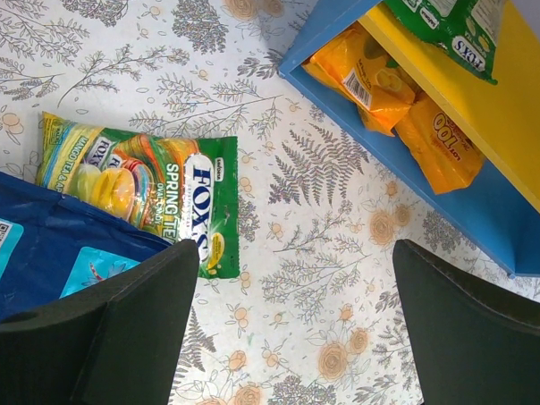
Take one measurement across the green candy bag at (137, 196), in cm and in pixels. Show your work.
Physical size ≈ 16.2 cm
Endpoints: (36, 183), (237, 209)
Apparent size = √((237 − 36)² + (209 − 183)²) = 203 px
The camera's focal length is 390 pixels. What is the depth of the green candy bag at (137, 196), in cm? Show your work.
Distance from the camera = focal length × physical size ÷ apparent size = 390 × 16.2 ÷ 203 = 31.1 cm
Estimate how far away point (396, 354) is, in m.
0.481
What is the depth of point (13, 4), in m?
0.308
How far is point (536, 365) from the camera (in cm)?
6.0
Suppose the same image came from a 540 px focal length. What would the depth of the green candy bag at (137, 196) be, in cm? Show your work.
Distance from the camera = focal length × physical size ÷ apparent size = 540 × 16.2 ÷ 203 = 43.1 cm
